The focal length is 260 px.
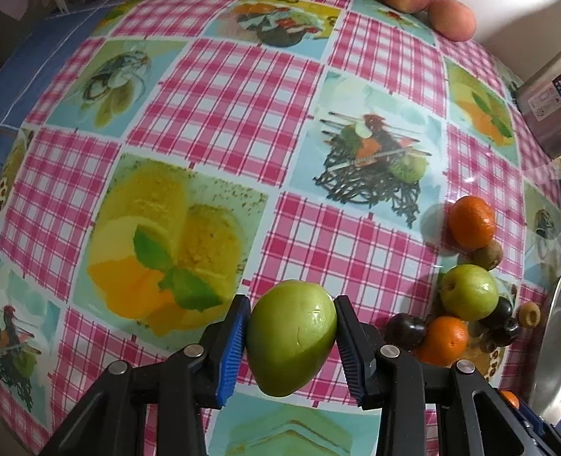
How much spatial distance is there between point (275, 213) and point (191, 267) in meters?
0.062

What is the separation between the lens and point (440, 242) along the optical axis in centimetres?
16.9

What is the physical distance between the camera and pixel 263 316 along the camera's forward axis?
0.308 feet

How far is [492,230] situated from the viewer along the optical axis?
0.468ft

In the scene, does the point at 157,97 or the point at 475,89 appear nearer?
the point at 157,97

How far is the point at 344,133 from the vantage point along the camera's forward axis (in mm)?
180

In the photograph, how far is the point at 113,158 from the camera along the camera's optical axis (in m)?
0.160

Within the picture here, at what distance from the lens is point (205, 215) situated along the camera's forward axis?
0.158 m

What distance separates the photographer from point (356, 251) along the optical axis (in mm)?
162

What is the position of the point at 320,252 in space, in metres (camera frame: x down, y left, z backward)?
(0.015, -0.025, -0.160)

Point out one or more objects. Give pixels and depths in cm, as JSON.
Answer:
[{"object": "cloth", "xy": [237, 95], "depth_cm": 17.9}, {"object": "green fruit", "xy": [291, 343], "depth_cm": 8.6}]

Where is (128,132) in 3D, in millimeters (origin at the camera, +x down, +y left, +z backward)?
(-73, 116, -165)

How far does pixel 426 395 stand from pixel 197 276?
0.439 ft

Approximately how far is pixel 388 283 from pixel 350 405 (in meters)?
0.088

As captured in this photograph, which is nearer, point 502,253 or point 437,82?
point 502,253

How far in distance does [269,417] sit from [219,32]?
0.315 metres

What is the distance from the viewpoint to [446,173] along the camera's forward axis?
18.2 centimetres

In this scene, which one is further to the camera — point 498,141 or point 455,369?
point 498,141
